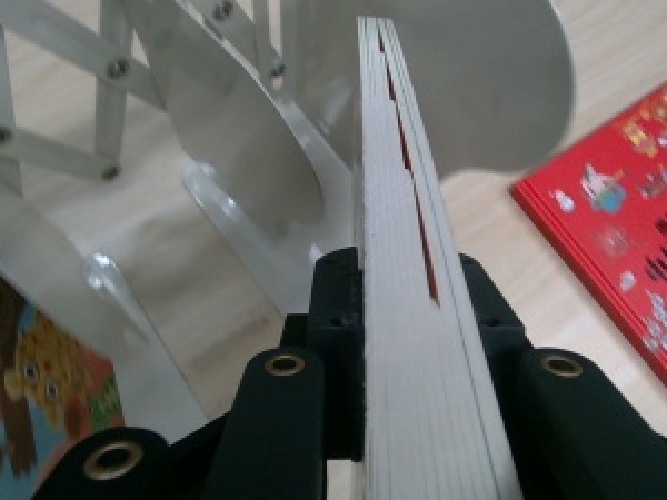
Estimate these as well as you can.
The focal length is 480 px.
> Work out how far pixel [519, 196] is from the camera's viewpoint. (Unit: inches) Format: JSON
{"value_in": 11.6}
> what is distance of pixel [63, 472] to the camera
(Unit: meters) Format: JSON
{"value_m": 0.057}
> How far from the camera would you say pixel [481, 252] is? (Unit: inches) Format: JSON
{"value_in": 11.3}
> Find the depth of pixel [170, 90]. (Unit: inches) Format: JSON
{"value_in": 8.1}
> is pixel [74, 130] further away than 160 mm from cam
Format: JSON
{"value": true}
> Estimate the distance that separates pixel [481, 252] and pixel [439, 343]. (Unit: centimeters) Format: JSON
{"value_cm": 22.7}
